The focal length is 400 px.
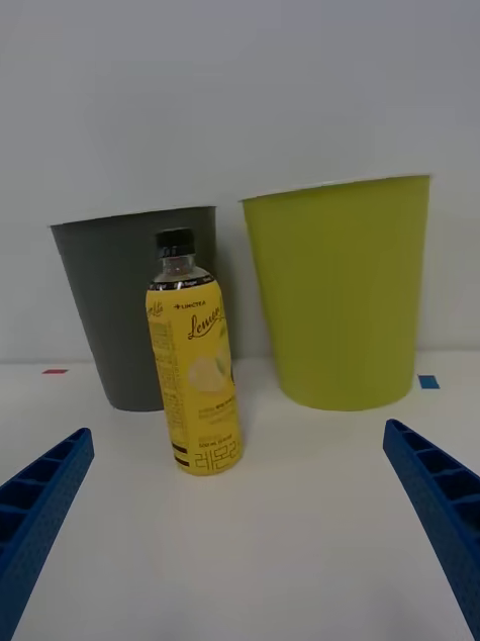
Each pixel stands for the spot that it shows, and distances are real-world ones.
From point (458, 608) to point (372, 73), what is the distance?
52.5cm

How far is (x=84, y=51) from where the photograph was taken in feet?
1.713

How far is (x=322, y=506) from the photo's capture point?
0.943 ft

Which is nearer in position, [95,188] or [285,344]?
[285,344]

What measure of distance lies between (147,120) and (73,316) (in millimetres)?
332

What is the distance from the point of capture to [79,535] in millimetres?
287

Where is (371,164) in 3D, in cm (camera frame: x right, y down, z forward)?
(16.9, -20.1, 50.7)

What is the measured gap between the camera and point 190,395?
0.317 m

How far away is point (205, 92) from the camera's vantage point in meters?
0.520

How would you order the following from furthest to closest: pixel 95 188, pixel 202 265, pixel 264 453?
pixel 95 188 → pixel 202 265 → pixel 264 453

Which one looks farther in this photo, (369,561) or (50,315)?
(50,315)

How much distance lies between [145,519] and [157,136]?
0.481 meters

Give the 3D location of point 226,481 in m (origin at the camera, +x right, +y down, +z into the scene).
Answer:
(-0.011, 0.134, 0.327)

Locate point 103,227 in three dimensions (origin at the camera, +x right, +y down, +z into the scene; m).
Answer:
(-0.135, -0.092, 0.392)

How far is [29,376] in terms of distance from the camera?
0.639 meters

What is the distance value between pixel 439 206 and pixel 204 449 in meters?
0.419

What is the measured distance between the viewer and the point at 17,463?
389 mm

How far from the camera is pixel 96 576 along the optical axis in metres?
0.250

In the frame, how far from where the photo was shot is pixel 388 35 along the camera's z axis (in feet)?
1.503

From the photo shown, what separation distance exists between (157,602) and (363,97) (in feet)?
1.791

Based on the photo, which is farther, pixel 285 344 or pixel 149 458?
pixel 285 344

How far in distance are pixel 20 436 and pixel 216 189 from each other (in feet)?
1.312

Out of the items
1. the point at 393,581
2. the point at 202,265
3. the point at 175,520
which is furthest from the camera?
the point at 202,265
